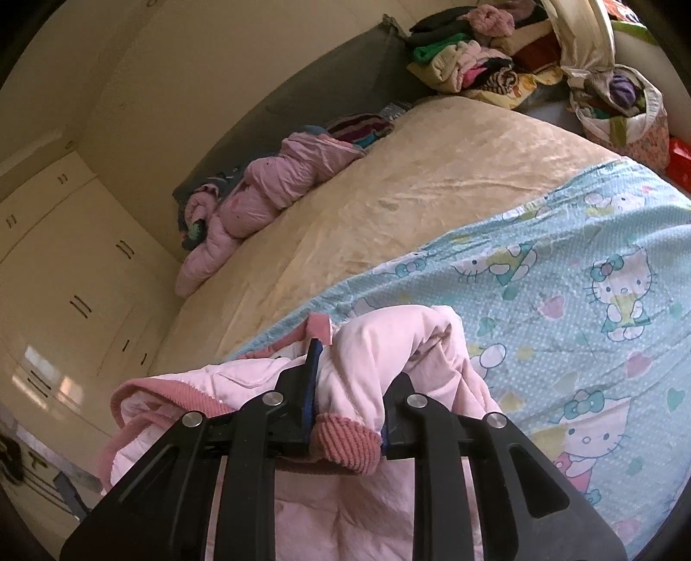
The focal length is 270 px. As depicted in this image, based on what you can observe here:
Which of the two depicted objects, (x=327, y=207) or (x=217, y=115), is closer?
(x=327, y=207)

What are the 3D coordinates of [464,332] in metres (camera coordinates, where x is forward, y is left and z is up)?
(0.290, -0.145, -0.059)

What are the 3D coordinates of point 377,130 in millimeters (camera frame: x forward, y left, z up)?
(1094, -160, 721)

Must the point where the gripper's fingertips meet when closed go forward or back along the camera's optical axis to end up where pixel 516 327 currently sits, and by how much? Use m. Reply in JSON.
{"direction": "forward", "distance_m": 0.119}

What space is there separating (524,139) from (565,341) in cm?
50.9

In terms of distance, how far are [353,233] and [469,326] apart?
0.406 meters

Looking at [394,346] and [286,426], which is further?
[394,346]

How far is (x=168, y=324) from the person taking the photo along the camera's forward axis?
210.5 centimetres

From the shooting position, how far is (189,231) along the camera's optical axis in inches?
54.62

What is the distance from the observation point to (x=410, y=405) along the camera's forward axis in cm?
7.0

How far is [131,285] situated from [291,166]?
1.989 meters

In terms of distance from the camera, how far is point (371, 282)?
0.437 meters

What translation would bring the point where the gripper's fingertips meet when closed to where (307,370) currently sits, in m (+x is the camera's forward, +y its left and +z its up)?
(-0.041, 0.014, 0.006)

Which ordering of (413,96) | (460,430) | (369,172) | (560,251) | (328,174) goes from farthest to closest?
(413,96) > (328,174) > (369,172) > (560,251) > (460,430)

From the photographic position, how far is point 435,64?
91.9 centimetres

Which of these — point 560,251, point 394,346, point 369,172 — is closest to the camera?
point 394,346

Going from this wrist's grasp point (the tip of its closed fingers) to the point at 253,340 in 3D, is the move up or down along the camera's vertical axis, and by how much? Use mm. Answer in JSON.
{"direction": "down", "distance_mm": 83}

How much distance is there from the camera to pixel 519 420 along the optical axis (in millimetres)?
182

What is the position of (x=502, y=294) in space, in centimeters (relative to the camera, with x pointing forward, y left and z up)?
(28.6, -19.6, -1.4)

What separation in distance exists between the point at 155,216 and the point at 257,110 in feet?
4.985

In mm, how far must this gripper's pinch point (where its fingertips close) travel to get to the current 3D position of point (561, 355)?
228

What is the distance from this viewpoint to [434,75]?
3.186 ft

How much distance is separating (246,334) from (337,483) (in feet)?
1.741

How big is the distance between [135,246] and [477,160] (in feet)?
9.360

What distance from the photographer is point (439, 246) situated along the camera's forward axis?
0.400 m

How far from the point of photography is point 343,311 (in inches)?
17.33

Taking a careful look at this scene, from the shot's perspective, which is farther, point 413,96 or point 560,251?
point 413,96
